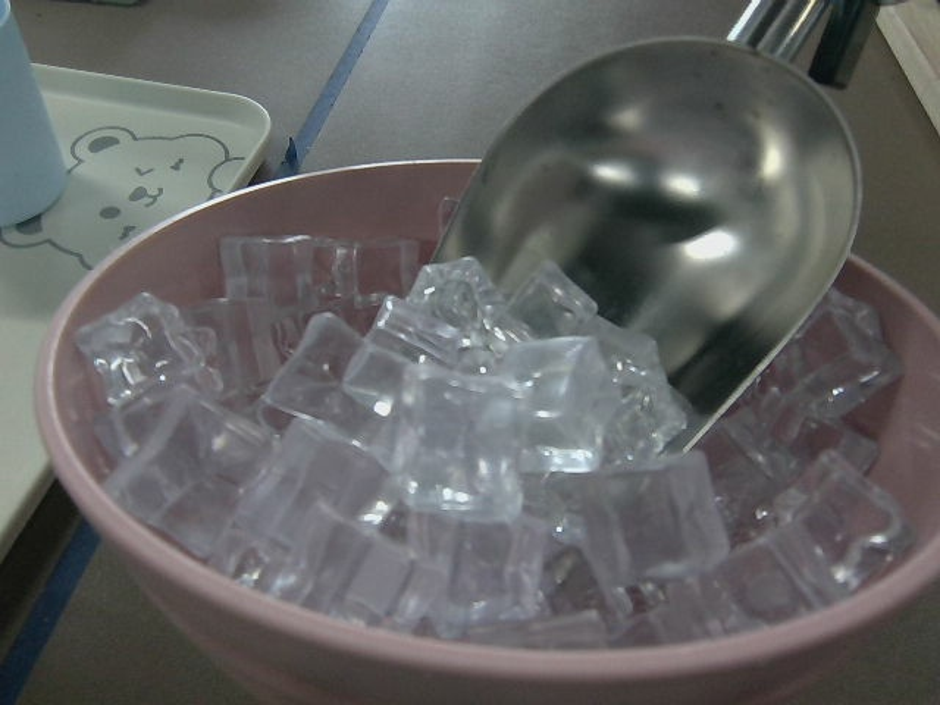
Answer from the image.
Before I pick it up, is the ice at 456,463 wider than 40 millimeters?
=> no
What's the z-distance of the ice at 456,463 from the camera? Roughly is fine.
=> 127 millimeters
